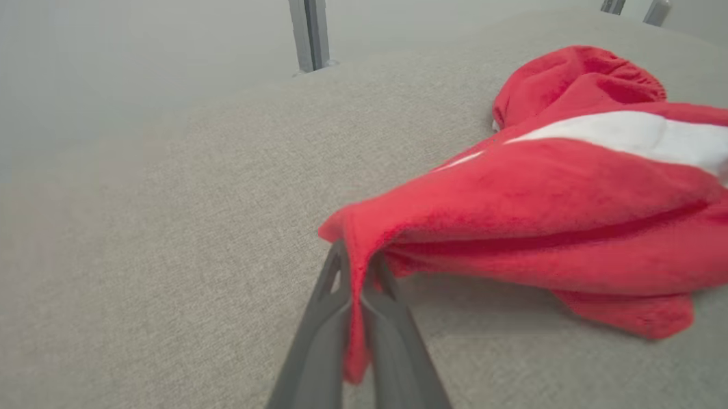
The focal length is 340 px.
**Where along the depth axis is the garment at (574, 191), counting from the camera? Measure in centimeters.**
12.0 cm.

**How far is point (305, 129) from me, looking through this camera? Measure in centimeters.**
27.5 cm.

**Guess how far point (99, 134) is from the lens. Measure in centimeters.**
52.8 cm.

**Depth to point (270, 299), please. Measure in centimeters.**
16.6 cm.

**Camera distance of point (166, 213)? Measure in centimeters.**
21.2 cm.

**Depth estimate for point (117, 20), please. Measure in centimeters.**
46.3 cm.

